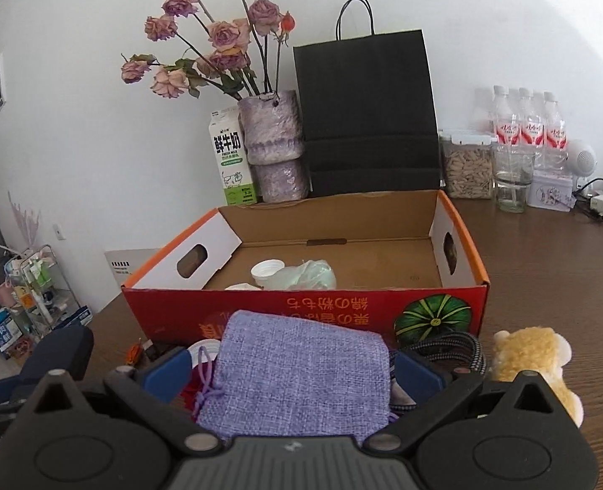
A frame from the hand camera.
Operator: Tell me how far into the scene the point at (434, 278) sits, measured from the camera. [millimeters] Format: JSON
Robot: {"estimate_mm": 328}
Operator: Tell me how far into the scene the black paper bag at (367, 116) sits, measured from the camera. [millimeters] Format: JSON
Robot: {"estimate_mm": 544}
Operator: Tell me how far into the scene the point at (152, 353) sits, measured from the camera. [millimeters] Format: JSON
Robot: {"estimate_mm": 276}
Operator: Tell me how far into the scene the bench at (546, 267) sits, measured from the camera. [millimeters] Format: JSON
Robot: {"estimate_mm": 302}
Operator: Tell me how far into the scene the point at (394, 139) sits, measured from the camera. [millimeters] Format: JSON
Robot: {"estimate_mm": 542}
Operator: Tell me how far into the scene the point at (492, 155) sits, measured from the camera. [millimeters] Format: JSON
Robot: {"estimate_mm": 480}
